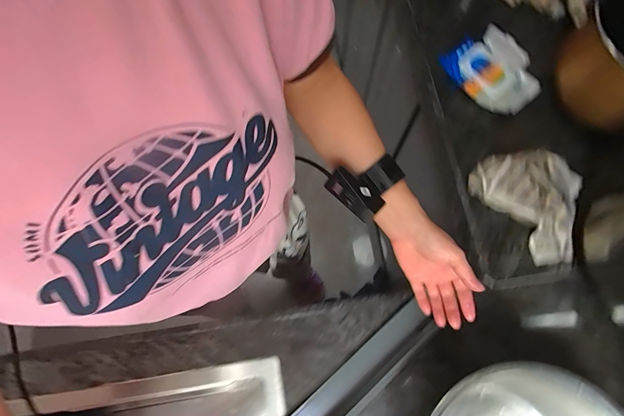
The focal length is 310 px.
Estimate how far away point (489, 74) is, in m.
0.534
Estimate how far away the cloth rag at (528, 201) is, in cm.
53.1
